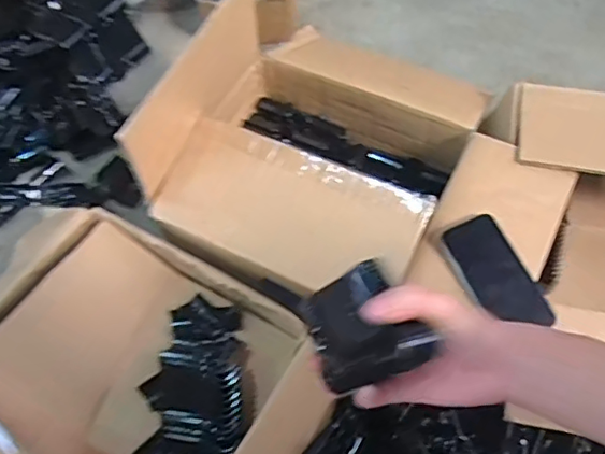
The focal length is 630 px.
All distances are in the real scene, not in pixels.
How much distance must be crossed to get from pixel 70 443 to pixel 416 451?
0.360 meters

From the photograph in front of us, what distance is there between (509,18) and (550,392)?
30.12 inches

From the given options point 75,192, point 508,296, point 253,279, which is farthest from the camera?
point 75,192

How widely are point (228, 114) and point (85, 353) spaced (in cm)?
37.2

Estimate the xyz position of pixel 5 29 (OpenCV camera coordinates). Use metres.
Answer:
(-0.457, -0.305, 1.013)

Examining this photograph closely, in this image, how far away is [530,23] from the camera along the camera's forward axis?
3.354 ft

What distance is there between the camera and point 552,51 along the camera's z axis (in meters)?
1.001

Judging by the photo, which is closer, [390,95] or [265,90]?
[390,95]

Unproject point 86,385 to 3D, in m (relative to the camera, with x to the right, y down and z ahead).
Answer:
(-0.237, 0.175, 0.706)

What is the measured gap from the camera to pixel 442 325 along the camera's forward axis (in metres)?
0.430

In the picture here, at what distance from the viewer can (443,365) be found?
0.448 meters

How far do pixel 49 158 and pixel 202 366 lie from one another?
1.541ft

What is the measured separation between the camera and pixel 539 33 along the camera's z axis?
101.2cm

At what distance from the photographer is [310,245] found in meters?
0.709

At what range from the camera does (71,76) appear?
98.1cm

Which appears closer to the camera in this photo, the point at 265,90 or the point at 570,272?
the point at 570,272

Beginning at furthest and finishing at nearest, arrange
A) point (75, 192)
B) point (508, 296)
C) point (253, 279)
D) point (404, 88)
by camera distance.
1. point (75, 192)
2. point (404, 88)
3. point (253, 279)
4. point (508, 296)

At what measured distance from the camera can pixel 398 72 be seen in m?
0.870

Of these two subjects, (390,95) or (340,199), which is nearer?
(340,199)

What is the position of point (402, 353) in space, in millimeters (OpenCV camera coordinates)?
(68, 86, 421)

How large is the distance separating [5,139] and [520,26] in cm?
80.5

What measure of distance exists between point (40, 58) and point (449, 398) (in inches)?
32.24

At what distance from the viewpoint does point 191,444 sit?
0.670 meters
